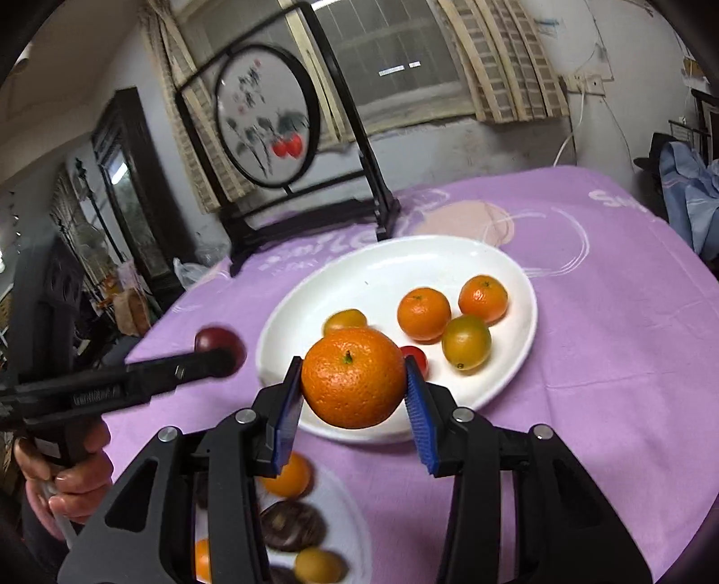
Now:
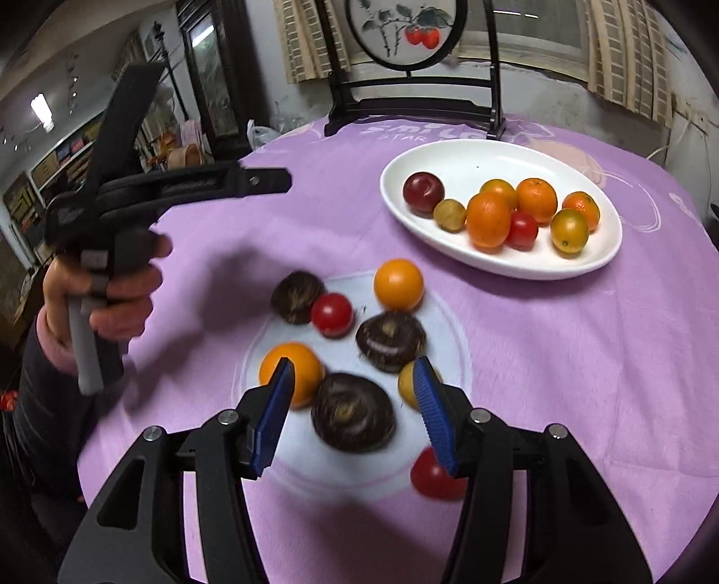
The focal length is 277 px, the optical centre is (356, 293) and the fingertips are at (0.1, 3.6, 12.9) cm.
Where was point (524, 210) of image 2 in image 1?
[409, 336]
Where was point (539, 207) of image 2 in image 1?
[425, 326]
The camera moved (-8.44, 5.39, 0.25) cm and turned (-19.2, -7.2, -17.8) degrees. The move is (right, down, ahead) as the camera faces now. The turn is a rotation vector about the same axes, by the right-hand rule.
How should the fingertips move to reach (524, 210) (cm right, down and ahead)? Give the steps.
Match in image 1: (409, 336)
Lens distortion: too large to triangulate
Depth ≈ 21.5 cm
Right of the camera ≈ 15.6 cm
Down from the camera ≈ -7.7 cm
Offset = (right, down, depth) − fingertips = (15.6, -7.7, 21.5) − (0.1, 3.6, 12.9) = (15.5, -11.3, 8.6) cm
Between the fingers? no
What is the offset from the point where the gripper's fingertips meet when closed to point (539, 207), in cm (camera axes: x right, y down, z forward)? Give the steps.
Match in image 1: (425, 326)
Lens distortion: too large to triangulate
Depth ≈ 20.1 cm
Right of the camera ≈ 16.5 cm
Down from the camera ≈ -7.7 cm
Offset = (right, down, depth) − fingertips = (16.5, -7.7, 20.1) − (0.1, 3.6, 12.9) = (16.4, -11.3, 7.2) cm
Between the fingers? no
